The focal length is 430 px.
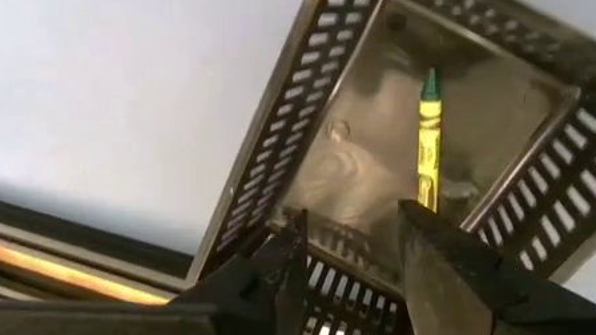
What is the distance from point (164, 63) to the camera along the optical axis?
213 mm

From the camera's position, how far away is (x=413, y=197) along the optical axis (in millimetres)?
203

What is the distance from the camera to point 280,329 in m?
0.06

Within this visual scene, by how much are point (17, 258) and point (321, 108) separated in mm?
247

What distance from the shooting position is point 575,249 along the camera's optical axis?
0.14 m

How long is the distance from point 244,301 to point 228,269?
1.2 centimetres

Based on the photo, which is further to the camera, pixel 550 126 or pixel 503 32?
pixel 550 126

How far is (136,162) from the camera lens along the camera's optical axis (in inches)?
9.62

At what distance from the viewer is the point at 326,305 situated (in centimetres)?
21.6

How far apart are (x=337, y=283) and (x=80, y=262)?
6.38 inches

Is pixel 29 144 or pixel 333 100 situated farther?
pixel 29 144

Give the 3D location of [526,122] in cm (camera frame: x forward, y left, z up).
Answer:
(17.5, -9.4, 1.8)

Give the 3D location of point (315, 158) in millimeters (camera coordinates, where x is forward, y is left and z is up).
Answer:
(208, -9, 4)

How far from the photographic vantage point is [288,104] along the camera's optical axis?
156 millimetres

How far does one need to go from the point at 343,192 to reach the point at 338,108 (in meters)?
0.04

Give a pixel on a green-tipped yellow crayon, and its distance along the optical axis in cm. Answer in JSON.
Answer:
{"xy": [429, 148], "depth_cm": 18.5}

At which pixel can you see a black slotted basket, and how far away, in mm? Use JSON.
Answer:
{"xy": [290, 134], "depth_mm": 179}

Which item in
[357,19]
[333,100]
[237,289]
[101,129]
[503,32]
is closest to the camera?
[237,289]

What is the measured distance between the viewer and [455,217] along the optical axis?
200 mm
